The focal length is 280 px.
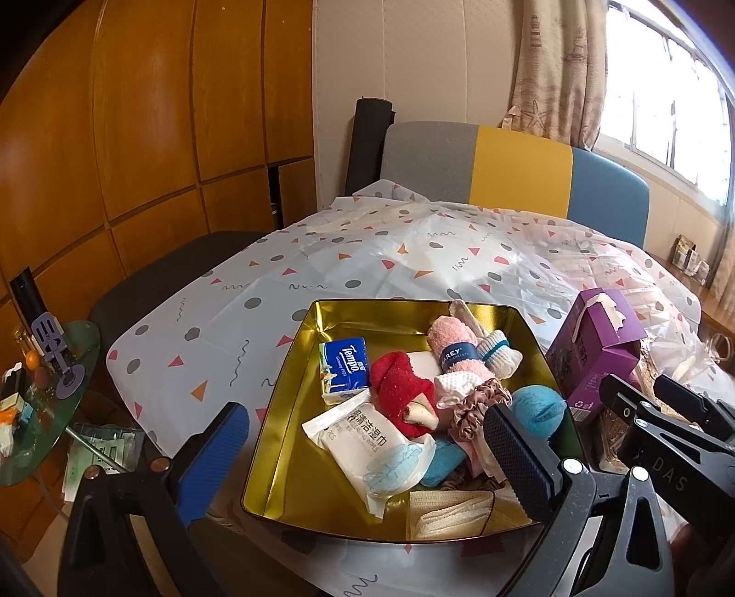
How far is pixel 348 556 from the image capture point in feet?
0.549

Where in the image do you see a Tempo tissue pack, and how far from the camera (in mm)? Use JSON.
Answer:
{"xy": [345, 367], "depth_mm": 298}

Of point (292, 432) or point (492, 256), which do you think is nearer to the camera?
point (292, 432)

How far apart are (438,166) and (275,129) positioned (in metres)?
0.769

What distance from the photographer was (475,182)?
89.9 centimetres

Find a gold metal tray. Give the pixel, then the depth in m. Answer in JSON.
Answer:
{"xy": [294, 367], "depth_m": 0.297}

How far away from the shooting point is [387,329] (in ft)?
1.270

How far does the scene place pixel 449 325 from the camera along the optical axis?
0.315m

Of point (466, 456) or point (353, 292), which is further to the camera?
point (353, 292)

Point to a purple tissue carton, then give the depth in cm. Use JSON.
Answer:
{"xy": [596, 348], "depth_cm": 20.0}

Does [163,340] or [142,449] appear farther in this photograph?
[142,449]

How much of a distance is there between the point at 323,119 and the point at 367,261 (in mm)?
1220

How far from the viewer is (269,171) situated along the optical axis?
3.694 feet

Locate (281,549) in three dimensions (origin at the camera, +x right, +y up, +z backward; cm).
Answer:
(-7.0, -19.2, -17.2)

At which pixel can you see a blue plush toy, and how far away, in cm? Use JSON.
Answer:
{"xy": [537, 408], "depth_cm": 20.2}

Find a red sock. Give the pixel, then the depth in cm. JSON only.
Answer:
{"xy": [400, 390], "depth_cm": 22.7}

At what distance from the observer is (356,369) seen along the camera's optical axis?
0.967 feet

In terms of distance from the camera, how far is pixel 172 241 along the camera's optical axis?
0.791 meters

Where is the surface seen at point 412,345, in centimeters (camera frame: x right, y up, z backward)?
(6.3, -3.2, -36.5)

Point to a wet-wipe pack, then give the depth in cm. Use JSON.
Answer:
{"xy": [376, 450], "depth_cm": 20.9}

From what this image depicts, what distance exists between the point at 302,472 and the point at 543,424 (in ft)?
0.722

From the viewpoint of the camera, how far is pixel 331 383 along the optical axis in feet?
0.936

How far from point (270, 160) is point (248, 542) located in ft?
4.490
